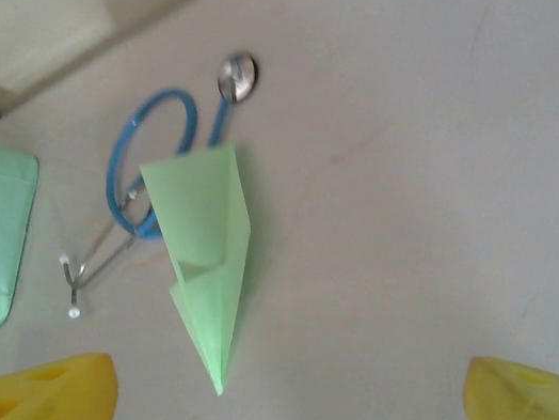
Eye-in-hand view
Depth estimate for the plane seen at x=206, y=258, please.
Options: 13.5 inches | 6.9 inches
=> 13.5 inches
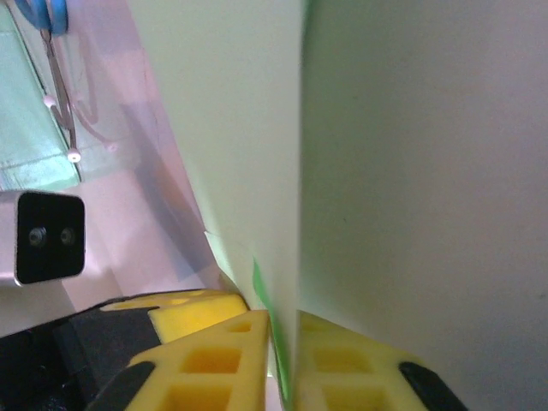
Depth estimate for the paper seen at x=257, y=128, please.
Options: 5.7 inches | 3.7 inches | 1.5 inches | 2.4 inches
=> 3.7 inches
